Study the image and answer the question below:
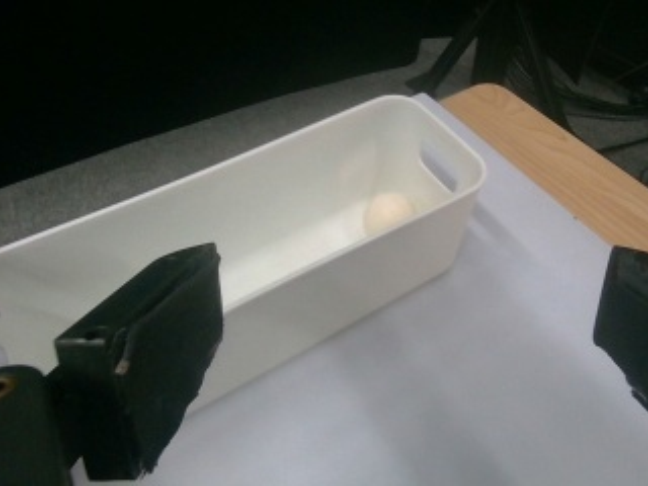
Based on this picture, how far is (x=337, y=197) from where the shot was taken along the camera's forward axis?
33.3 centimetres

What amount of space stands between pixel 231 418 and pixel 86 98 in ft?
3.505

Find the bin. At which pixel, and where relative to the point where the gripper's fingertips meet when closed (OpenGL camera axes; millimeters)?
[341, 266], offset (-10, -6, -117)

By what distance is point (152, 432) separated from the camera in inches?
2.66

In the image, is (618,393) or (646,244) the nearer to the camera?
(618,393)

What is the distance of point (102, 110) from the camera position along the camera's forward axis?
44.65 inches

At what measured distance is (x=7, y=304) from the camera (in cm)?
25.6

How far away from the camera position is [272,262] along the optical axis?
0.335 meters

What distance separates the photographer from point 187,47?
109.1cm

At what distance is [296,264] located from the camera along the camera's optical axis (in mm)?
335

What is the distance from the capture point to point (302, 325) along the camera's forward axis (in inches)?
10.05

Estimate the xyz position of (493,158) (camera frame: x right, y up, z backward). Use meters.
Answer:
(0.151, 0.075, -0.380)

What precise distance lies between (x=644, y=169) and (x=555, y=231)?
113.7 cm

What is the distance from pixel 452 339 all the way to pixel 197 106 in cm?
111.5

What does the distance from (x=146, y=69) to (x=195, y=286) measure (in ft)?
3.875

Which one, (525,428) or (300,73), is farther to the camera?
(300,73)

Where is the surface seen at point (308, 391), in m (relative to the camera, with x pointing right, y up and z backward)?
(-0.009, -0.092, -0.275)

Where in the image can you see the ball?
(387, 213)

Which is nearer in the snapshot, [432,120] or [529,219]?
[432,120]
